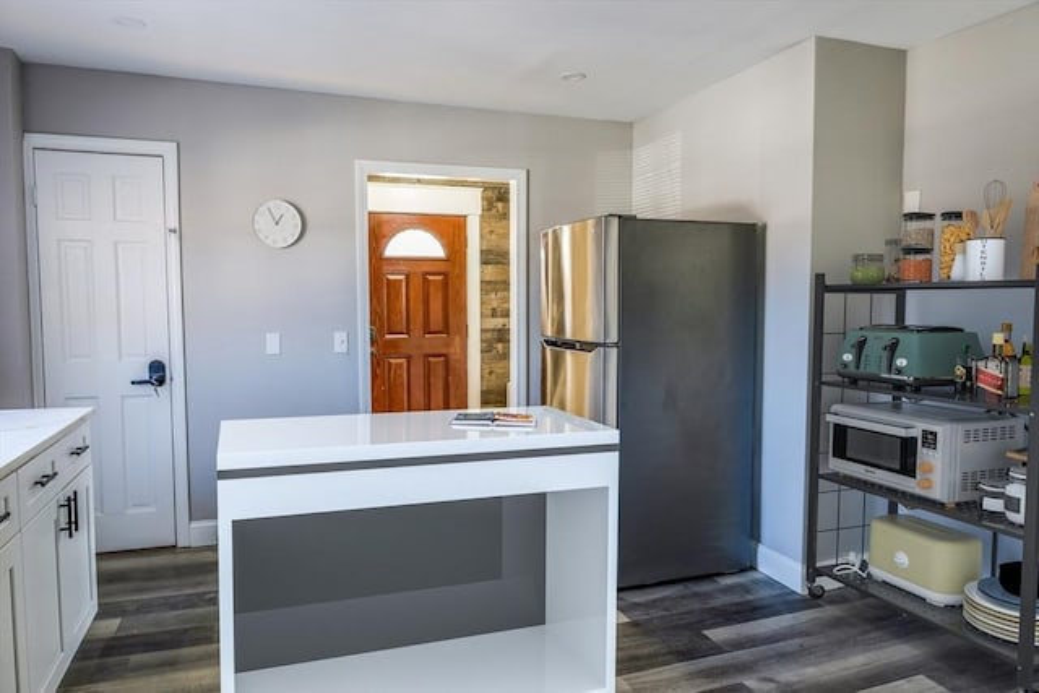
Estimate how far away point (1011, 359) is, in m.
2.455
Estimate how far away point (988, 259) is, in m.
2.498
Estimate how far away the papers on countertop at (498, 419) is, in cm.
223.7
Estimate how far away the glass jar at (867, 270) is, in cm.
301.0
